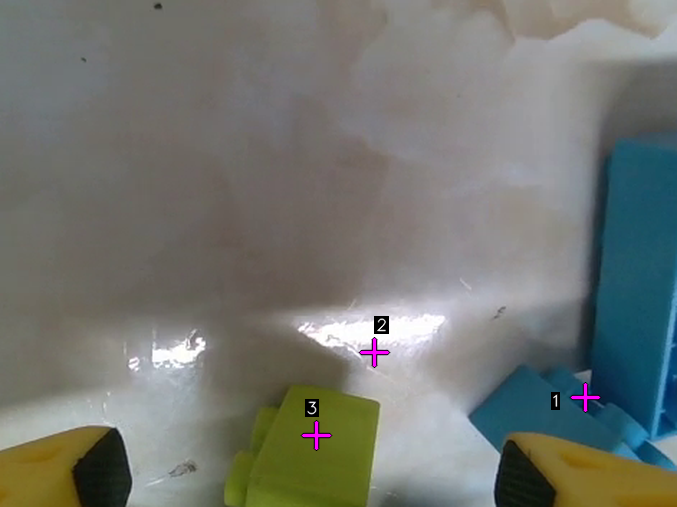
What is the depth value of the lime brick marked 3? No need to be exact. 10 cm
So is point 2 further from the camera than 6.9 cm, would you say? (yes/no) yes
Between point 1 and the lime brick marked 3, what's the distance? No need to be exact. 6 cm
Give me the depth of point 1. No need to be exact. 13 cm
